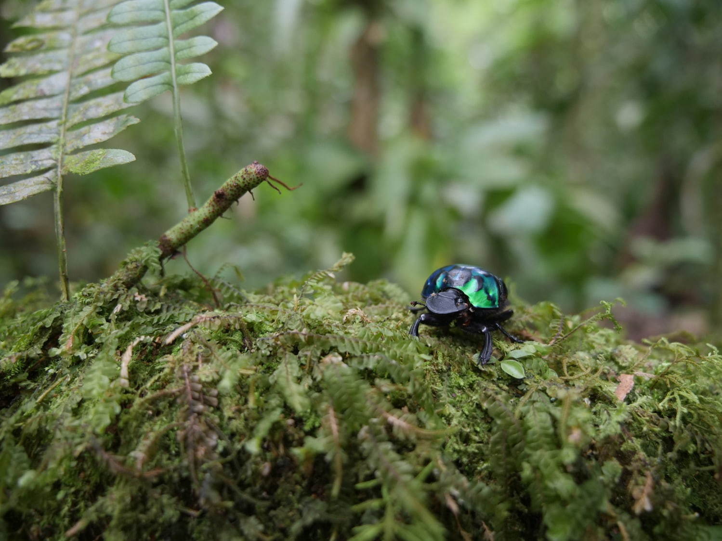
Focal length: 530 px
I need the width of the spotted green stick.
0.4 cm.

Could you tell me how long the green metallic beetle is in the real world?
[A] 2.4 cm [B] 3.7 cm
A

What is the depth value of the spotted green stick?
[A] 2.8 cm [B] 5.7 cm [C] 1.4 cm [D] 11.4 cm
D

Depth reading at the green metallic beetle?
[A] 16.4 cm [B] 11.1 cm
B

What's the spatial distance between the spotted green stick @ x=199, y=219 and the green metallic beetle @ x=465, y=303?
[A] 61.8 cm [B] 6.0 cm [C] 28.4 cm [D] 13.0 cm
B

